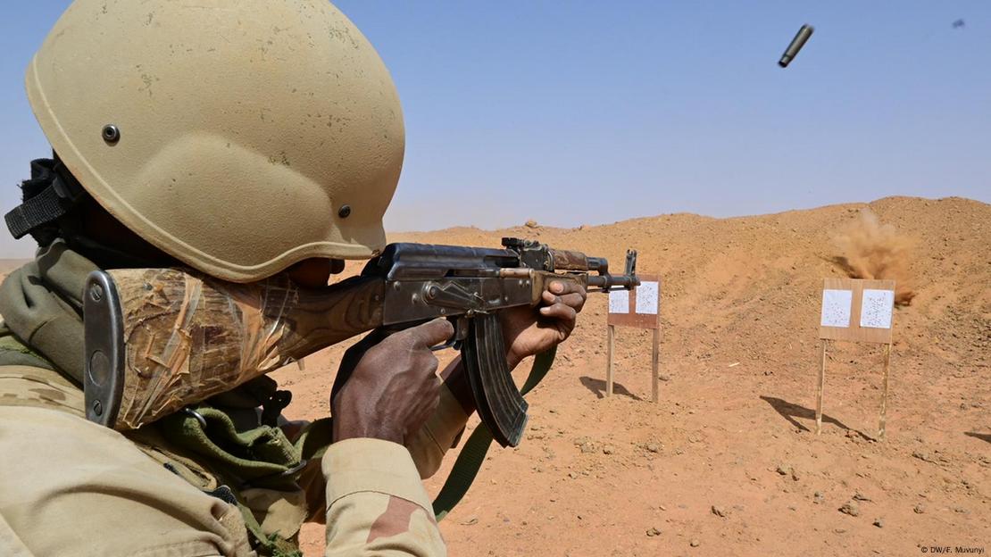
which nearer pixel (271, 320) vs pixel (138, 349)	pixel (138, 349)
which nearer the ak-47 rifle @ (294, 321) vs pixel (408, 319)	the ak-47 rifle @ (294, 321)
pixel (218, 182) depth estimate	33.9 inches
